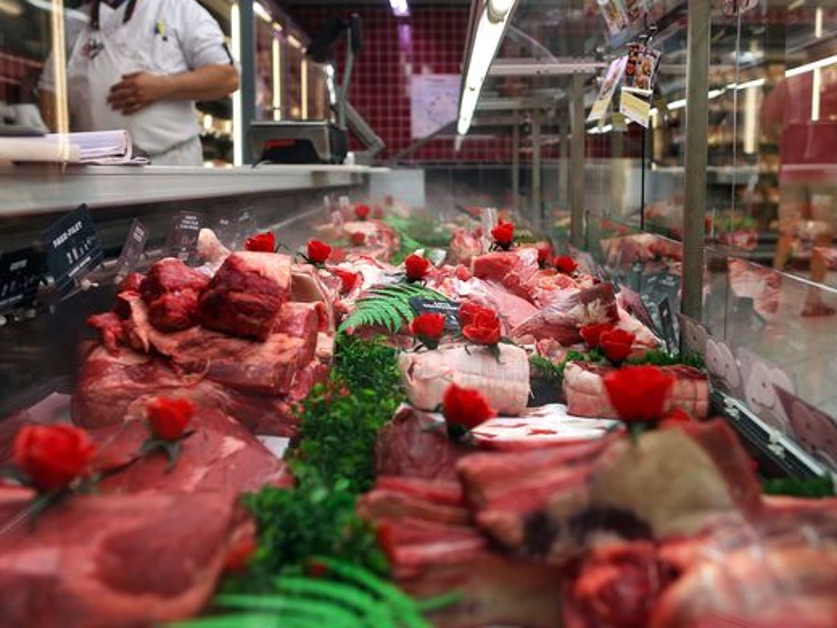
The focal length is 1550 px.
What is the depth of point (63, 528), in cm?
128.8
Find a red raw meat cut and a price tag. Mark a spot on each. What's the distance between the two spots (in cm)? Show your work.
Red raw meat cut: at (612, 488), depth: about 127.8 cm
Price tag: at (71, 248), depth: about 179.5 cm
Difference across the image: about 58.1 cm
Depth difference = 179.5 - 127.8 = 51.7 cm
Distance = sqrt(difference across the image^2 + depth difference^2) = sqrt(58.1^2 + 51.7^2) = 77.8 cm
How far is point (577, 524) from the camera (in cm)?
127.0
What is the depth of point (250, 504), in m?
1.34
